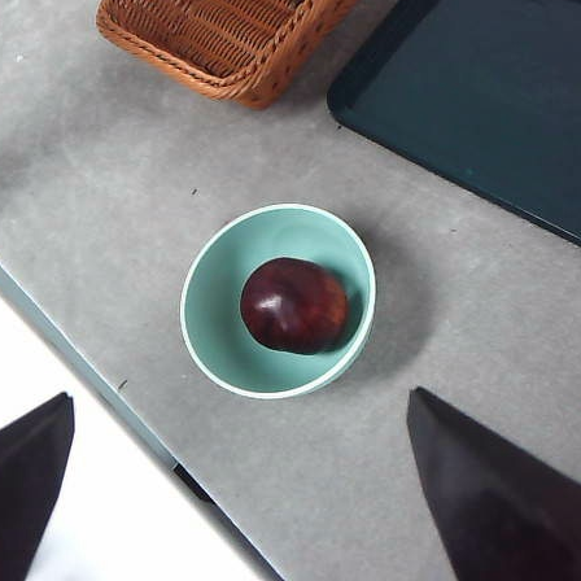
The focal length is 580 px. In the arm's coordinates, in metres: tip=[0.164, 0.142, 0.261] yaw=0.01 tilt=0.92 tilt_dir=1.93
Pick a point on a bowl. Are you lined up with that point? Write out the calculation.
Bowl: at (206, 296)
Where the gripper would land if lowered vertically: (418, 512)
Error right in the image ≈ -0.106 m
Error up in the image ≈ 0.123 m
Image right, in the arm's axes = (cos(yaw), sin(yaw)) = (cos(0.01), sin(0.01)) = (1.000, 0.010)
Image up, in the arm's axes = (-sin(yaw), cos(yaw)) = (-0.010, 1.000)
Move = error right · image right + error up · image up = -0.106 · (1.000, 0.010) + 0.123 · (-0.010, 1.000) = (-0.107, 0.122) m
Goal = tip + move = (0.164, 0.142) + (-0.107, 0.122) = (0.057, 0.264) m
Length of the move = √((-0.107)² + 0.122²) = 0.162 m
Lined up (within 0.02 m)? 0.162 ≥ 0.02, so no
